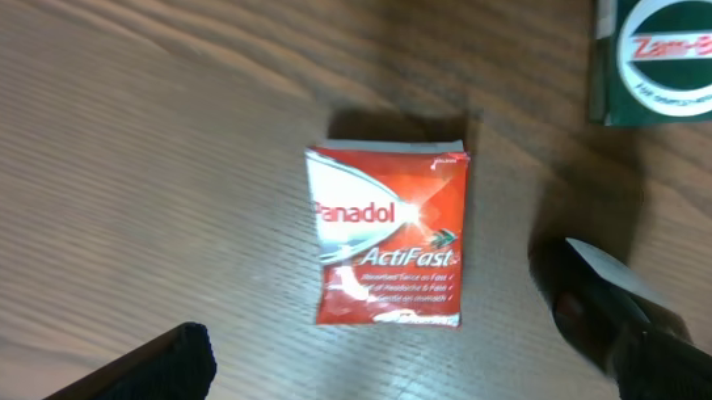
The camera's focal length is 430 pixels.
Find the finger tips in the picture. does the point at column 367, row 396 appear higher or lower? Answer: lower
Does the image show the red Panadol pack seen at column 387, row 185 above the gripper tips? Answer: yes
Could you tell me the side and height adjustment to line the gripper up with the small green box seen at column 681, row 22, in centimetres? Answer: right 11.4 cm, up 5.9 cm
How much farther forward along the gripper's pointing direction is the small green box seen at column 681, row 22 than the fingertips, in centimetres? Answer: 11.5 cm
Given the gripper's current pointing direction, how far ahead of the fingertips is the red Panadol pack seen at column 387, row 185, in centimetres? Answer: 9.7 cm
